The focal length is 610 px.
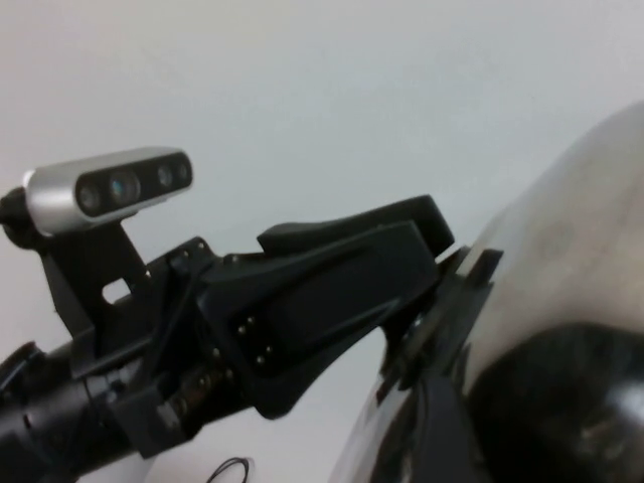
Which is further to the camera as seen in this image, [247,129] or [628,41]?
[247,129]

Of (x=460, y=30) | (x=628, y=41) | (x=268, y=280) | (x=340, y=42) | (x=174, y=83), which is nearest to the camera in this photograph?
(x=268, y=280)

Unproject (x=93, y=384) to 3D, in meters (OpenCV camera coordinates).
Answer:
(-0.088, 0.051, 0.238)

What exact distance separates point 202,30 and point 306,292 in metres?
0.501

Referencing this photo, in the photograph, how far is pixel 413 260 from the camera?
202 millimetres

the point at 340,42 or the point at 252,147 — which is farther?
the point at 252,147

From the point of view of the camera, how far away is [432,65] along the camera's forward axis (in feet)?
1.713

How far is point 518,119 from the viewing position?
528 mm

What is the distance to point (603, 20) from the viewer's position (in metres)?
0.414

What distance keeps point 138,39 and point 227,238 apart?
458 millimetres

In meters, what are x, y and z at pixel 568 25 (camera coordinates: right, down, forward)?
(0.173, -0.160, 0.430)

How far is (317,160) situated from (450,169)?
0.579ft

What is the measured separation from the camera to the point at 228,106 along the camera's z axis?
0.725 m

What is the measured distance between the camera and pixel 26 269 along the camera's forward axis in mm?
894

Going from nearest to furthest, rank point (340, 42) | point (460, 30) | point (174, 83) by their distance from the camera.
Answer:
point (460, 30) → point (340, 42) → point (174, 83)

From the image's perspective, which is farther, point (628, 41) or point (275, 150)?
point (275, 150)

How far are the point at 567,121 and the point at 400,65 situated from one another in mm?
147

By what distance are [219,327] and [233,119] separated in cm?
58.2

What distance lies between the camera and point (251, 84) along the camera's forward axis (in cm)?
66.6

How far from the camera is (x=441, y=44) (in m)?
0.498

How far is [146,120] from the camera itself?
33.64 inches

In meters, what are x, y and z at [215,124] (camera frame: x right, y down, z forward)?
(-0.132, -0.166, 0.776)
